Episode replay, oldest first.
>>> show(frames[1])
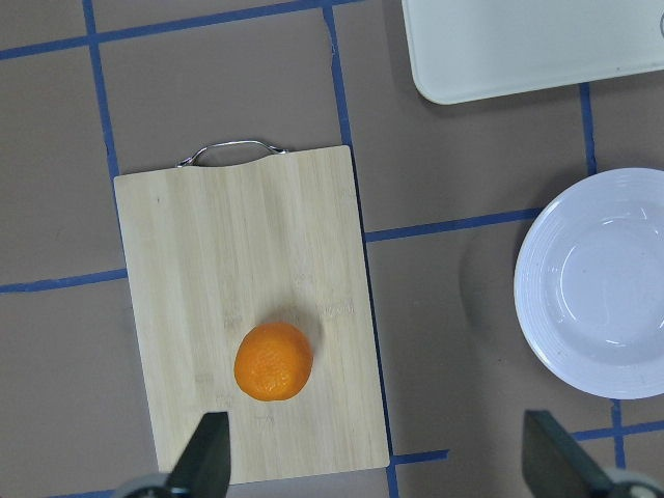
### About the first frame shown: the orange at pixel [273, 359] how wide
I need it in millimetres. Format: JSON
{"value_mm": 70}

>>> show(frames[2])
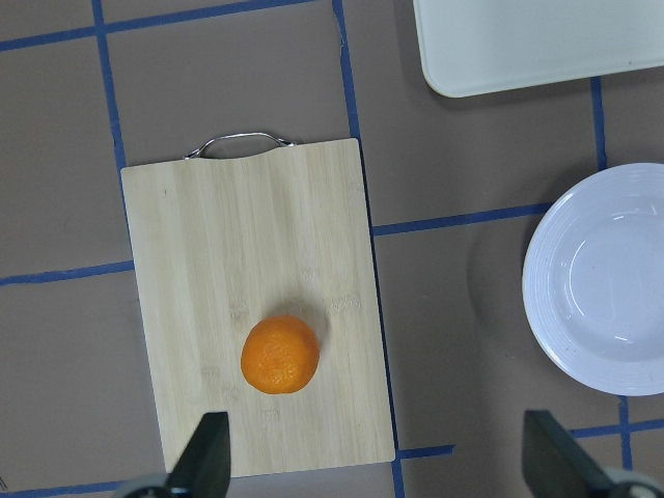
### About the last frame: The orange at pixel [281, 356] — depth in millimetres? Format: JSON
{"value_mm": 419}

